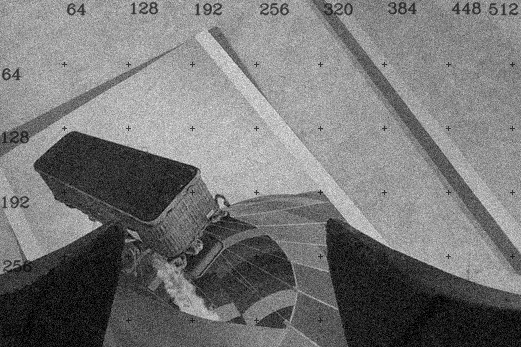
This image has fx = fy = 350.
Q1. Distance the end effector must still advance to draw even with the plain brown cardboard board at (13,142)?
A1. About 8.1 inches.

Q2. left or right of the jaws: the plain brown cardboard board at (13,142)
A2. Looks like left.

